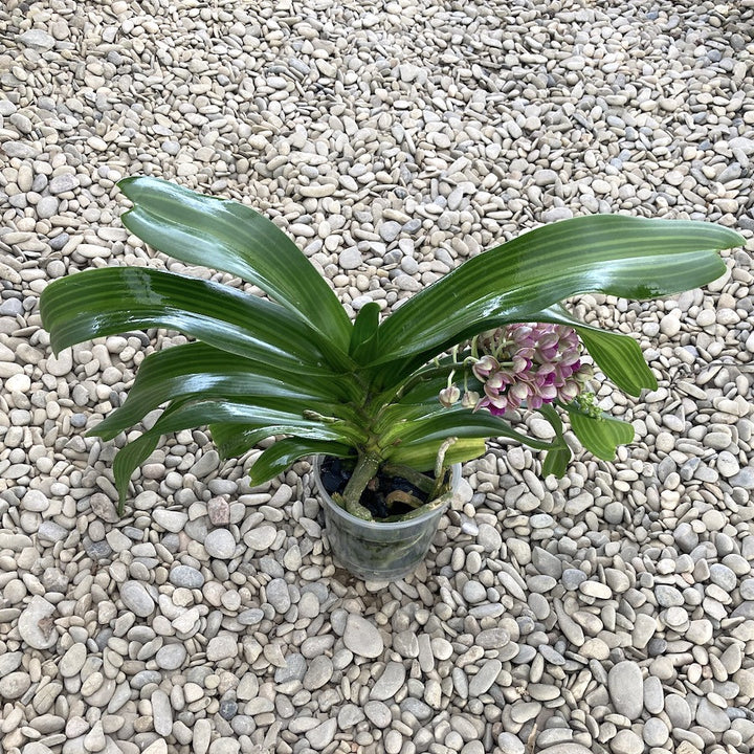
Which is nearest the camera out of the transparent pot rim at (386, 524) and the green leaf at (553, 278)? The green leaf is nearer the lens.
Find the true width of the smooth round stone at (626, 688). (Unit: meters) I'd put it at 0.034m.
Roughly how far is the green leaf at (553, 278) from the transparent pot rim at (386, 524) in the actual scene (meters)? About 0.301m apart.
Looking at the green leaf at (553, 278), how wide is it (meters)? Something like 0.056m.
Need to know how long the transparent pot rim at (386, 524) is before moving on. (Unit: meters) Estimated 0.113m.
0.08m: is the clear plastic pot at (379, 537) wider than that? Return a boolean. true
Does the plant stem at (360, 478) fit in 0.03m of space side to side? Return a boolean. true
